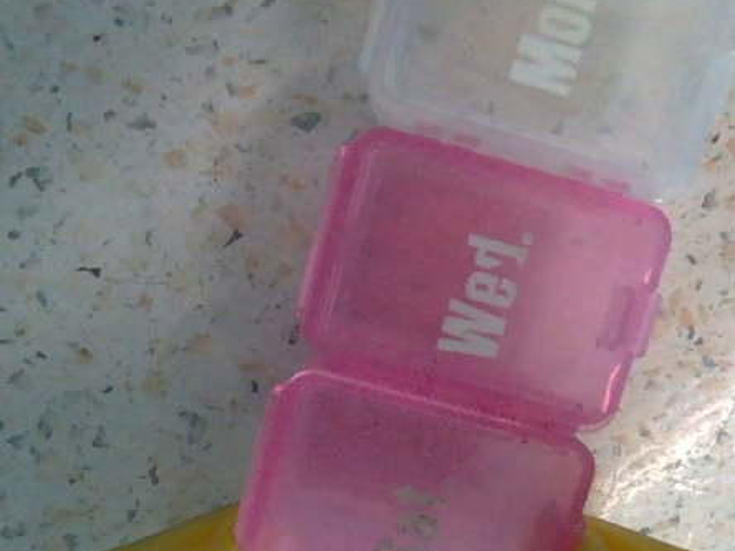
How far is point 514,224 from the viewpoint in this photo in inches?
2.84

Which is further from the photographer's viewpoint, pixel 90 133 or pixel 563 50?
pixel 90 133

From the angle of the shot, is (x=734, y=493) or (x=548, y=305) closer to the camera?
(x=548, y=305)

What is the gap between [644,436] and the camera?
9.7 cm

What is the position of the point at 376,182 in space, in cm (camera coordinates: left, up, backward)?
(-0.1, 1.0, -7.2)

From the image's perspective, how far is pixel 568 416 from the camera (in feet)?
0.242

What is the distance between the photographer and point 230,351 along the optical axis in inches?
3.82

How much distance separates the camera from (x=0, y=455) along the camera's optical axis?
99 mm

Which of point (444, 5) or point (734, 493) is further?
point (734, 493)

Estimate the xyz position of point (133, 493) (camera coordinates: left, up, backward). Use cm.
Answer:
(3.6, -3.4, -9.9)

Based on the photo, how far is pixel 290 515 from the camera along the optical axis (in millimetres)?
74

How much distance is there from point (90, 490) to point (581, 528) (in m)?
0.072

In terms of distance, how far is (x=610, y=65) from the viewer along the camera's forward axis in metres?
0.074

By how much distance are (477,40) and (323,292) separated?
0.033 metres

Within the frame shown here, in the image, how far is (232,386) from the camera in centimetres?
9.7

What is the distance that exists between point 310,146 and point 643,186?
46mm

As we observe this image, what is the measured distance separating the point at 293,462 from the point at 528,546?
3.0 centimetres

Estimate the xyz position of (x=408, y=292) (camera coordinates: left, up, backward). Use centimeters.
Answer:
(-0.5, -0.2, -7.2)

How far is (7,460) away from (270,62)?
0.072 metres

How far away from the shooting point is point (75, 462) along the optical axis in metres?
0.098
